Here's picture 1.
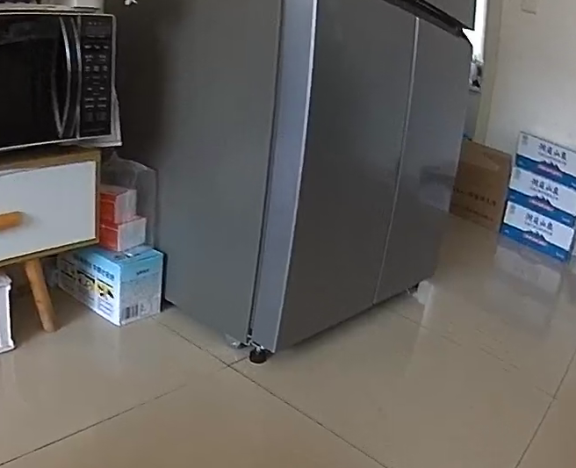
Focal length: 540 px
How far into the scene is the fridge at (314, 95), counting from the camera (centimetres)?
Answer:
Approximately 94.7 cm
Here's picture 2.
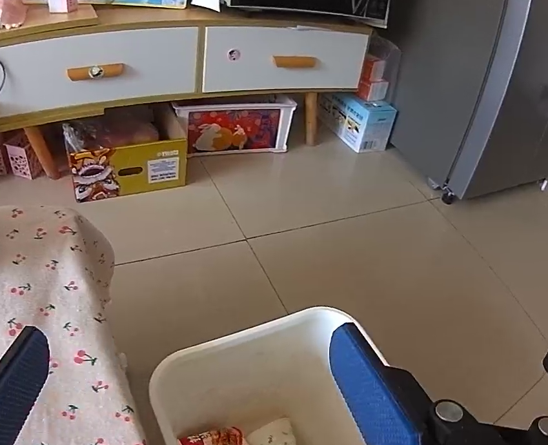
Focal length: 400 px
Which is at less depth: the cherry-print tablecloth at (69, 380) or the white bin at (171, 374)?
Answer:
The cherry-print tablecloth
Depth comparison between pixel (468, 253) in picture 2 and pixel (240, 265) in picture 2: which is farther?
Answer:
Pixel (468, 253) in picture 2
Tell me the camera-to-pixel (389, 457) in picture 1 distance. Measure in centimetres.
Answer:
Approximately 90.3 cm
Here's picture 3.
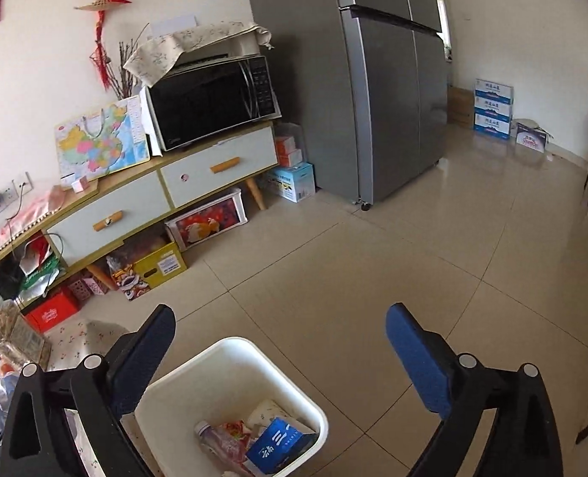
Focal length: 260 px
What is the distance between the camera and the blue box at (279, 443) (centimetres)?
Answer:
Approximately 33.4 cm
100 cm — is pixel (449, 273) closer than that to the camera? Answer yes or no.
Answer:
Yes
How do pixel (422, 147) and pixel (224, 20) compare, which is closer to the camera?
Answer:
Pixel (224, 20)
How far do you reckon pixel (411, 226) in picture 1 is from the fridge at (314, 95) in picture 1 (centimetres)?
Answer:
Approximately 62.4 cm
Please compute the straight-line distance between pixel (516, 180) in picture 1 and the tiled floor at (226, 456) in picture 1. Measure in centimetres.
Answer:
Approximately 235.3 cm
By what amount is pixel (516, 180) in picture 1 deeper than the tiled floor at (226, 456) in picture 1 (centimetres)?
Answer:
Approximately 183.6 cm
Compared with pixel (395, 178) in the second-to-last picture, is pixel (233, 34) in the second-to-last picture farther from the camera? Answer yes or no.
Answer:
No
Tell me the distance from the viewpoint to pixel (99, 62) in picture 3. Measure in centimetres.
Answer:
Approximately 61.8 cm
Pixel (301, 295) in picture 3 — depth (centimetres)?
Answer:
Approximately 77.9 cm
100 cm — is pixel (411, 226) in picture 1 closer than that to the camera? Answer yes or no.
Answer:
No
